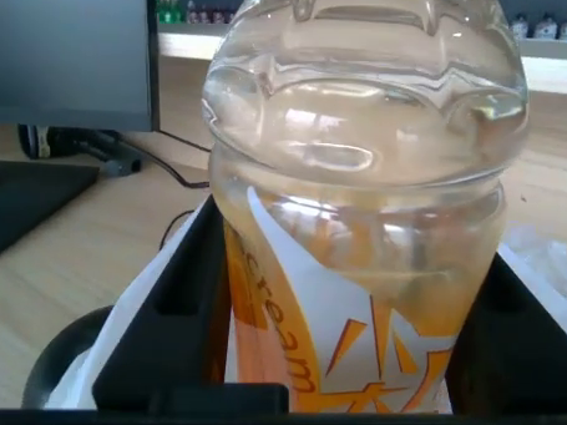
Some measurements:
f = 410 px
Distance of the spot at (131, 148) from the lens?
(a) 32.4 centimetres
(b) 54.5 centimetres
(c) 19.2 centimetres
(b) 54.5 centimetres
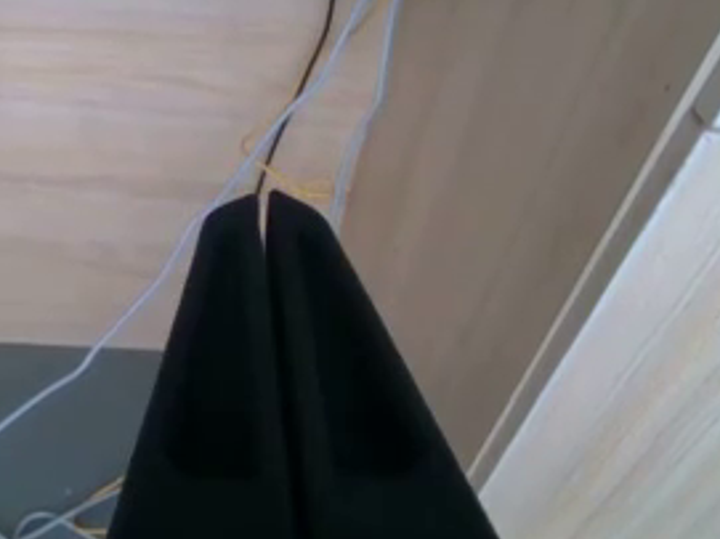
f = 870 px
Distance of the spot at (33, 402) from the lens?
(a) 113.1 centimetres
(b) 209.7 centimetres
(a) 113.1 centimetres
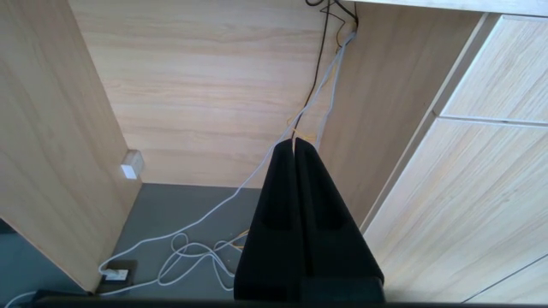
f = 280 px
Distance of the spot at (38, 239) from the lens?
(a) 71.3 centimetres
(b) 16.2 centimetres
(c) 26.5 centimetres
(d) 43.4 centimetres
(a) 71.3 centimetres
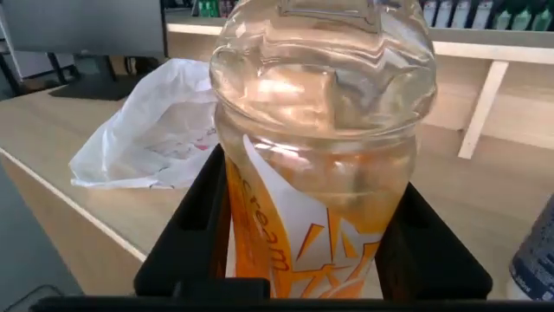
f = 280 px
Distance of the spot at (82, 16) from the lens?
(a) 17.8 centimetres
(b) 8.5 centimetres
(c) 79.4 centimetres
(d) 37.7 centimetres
(c) 79.4 centimetres
